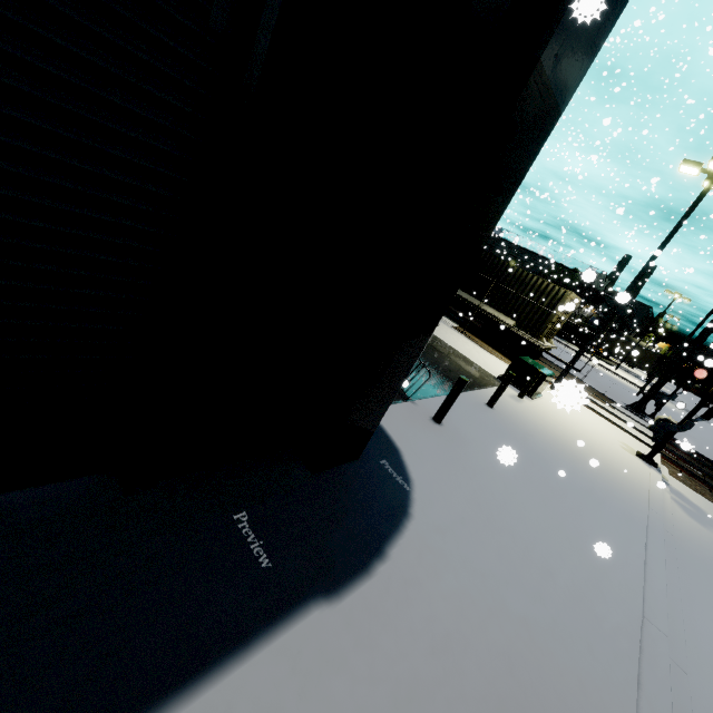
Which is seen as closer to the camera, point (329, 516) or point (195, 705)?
point (195, 705)

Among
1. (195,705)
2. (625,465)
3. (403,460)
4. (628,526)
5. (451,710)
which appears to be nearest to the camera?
(195,705)

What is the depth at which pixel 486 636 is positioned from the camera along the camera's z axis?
3777 millimetres

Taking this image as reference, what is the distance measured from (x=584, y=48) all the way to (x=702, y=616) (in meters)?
9.12

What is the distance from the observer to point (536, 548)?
5508mm

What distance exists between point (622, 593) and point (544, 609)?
6.79 feet

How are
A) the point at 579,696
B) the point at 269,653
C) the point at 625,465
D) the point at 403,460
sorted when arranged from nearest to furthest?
1. the point at 269,653
2. the point at 579,696
3. the point at 403,460
4. the point at 625,465

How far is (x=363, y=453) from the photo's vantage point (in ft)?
18.5

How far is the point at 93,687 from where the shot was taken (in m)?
2.22

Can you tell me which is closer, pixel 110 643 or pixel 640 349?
pixel 110 643

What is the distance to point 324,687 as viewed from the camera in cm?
276

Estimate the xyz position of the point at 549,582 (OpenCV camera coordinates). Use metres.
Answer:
(2.70, 3.15, 4.98)

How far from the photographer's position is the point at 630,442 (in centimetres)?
1419

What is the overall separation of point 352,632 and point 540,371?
439 inches

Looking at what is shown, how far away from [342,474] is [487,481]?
3.13 m

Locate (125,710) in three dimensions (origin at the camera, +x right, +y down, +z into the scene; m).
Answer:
(-1.43, 2.19, 2.21)

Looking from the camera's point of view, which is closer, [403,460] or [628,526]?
[403,460]

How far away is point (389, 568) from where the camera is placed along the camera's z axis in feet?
13.1

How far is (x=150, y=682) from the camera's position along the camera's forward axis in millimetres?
2369

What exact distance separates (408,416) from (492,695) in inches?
181

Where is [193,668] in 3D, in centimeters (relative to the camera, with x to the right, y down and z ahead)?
(-116, 221, 252)

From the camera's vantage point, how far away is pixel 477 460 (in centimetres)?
712

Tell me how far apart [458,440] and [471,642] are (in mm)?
4163
